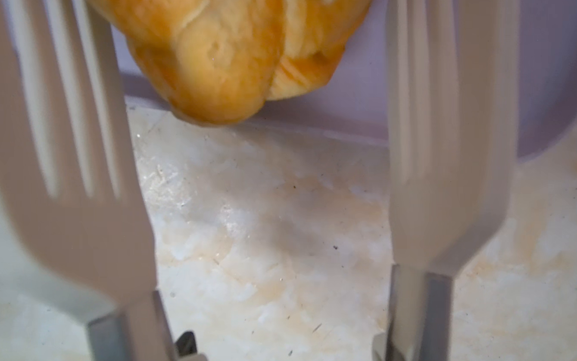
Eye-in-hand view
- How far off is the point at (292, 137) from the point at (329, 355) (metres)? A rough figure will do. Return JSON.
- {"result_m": 0.13}
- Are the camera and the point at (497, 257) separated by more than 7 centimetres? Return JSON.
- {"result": true}
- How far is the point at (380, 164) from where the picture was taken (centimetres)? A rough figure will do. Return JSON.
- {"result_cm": 14}
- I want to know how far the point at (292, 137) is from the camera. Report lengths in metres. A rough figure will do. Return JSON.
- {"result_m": 0.13}
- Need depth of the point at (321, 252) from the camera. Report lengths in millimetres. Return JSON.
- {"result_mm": 148}
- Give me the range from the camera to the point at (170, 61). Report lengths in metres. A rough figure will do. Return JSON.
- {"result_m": 0.07}
